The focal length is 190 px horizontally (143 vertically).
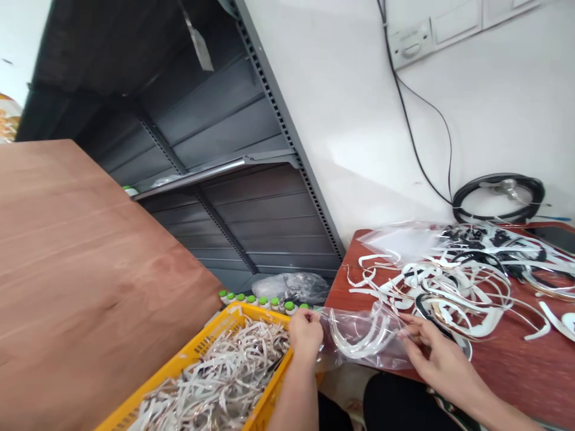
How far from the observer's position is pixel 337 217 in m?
0.860

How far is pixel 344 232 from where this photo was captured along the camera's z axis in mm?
898

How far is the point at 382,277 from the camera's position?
511mm

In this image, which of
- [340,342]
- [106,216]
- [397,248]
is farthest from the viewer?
[106,216]

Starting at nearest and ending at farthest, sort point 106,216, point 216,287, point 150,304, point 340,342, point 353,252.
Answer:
point 340,342
point 353,252
point 106,216
point 150,304
point 216,287

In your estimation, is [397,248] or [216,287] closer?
[397,248]

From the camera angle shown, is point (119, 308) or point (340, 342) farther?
point (119, 308)

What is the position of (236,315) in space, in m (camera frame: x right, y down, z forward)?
(-0.249, 0.651, 0.940)

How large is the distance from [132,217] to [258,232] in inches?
23.75

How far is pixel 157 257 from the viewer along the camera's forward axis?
0.955 m

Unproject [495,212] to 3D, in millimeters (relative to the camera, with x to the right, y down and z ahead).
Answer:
(676, -15, 579)

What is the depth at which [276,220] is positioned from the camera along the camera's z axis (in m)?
1.025

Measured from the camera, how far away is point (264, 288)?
110.8cm

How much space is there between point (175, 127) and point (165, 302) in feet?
3.675

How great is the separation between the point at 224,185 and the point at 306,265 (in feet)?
2.533

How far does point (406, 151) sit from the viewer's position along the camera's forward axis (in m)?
0.591

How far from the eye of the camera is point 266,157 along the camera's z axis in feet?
1.928

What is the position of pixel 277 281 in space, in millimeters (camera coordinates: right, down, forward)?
(-57, 541, 1165)

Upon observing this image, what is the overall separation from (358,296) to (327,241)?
1.489 feet

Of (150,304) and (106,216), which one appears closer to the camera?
(106,216)

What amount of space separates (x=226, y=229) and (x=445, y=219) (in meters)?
1.159

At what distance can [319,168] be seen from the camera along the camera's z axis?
0.761 m

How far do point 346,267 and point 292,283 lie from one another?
60.2 centimetres
